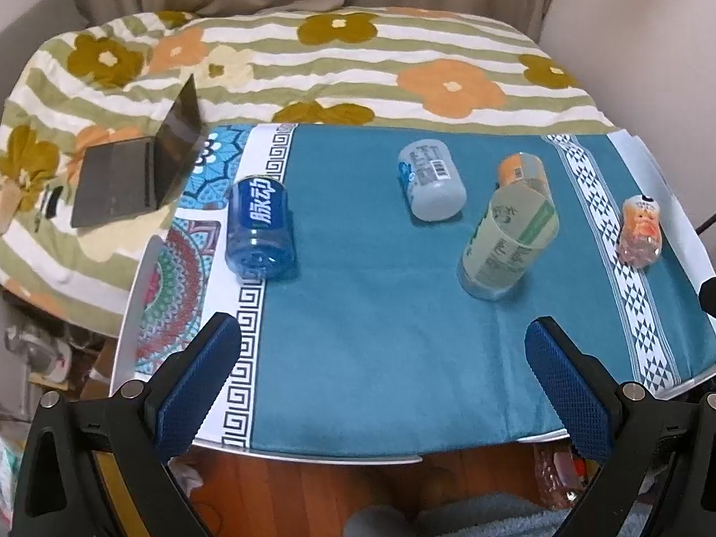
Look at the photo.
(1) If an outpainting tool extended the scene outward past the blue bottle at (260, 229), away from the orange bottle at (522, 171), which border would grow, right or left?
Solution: Left.
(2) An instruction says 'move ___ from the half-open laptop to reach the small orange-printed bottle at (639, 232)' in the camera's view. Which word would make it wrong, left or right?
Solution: Left.
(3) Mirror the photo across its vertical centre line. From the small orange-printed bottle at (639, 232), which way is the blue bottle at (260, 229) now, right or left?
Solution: Right.
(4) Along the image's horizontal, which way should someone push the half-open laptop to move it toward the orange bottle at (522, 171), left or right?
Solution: Right.
